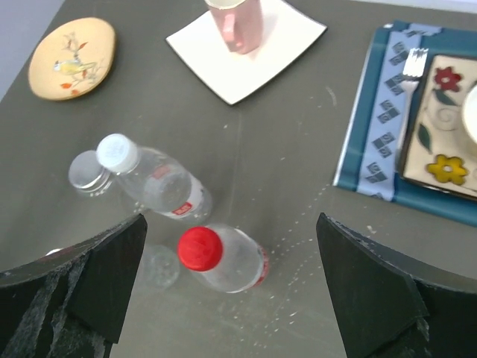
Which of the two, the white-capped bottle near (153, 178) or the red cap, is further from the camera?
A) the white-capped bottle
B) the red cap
A
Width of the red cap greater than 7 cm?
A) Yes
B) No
B
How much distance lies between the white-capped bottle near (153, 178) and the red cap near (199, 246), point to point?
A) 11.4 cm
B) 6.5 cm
A
